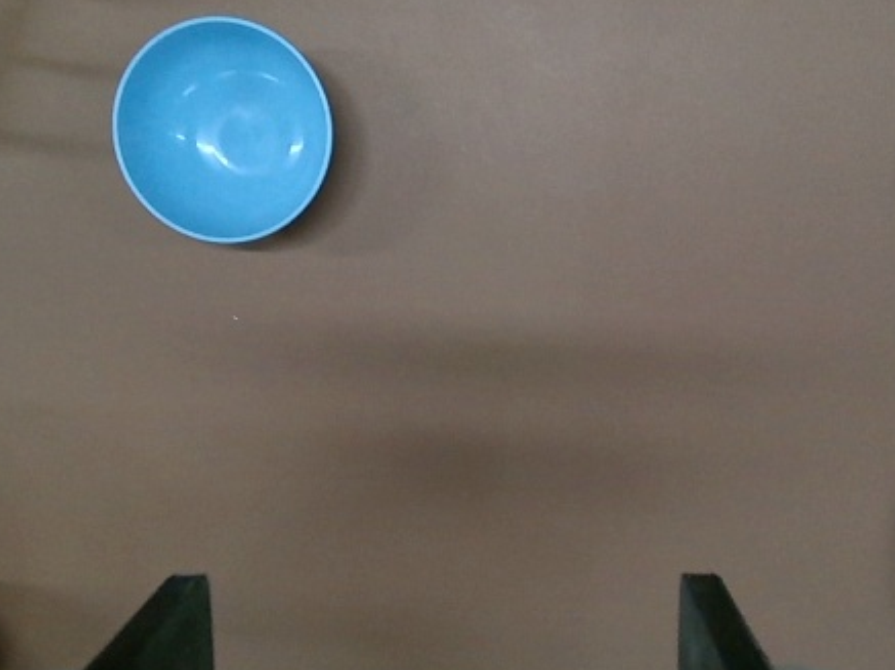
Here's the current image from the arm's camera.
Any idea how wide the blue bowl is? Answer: 131 millimeters
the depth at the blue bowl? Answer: 511 millimeters
